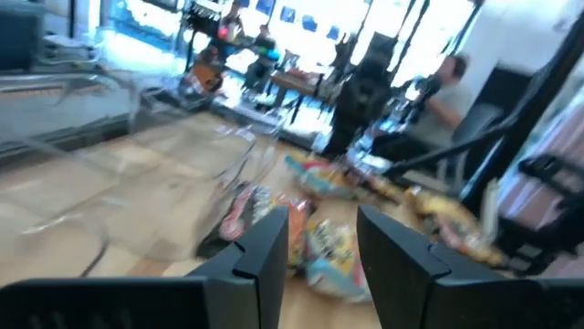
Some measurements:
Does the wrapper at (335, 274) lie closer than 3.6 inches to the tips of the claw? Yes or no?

No

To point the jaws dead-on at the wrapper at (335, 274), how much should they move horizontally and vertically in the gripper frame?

Right by 1.3 inches, down by 6.2 inches

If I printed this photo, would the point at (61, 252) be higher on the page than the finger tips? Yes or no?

No

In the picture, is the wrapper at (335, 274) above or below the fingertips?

Below

